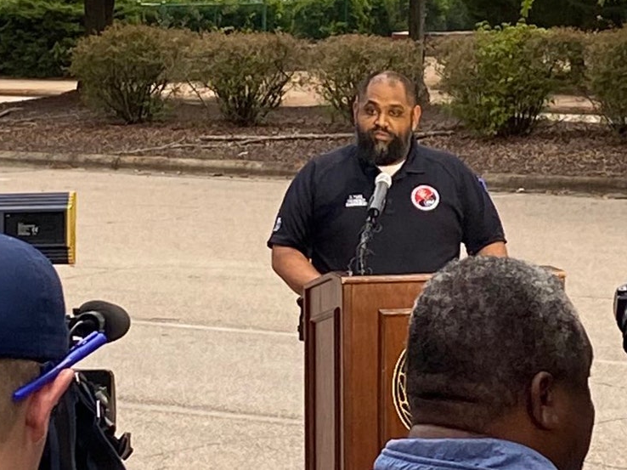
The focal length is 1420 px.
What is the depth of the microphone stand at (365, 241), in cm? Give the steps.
Endpoints: (373, 215), (358, 274)
True size ~ 20.0 cm
Size in pixels = sqrt((373 - 358)**2 + (274 - 215)**2) = 61 px
Depth = focal length * true size / size in pixels = 1420 * 20.0 / 61 = 465.6 cm
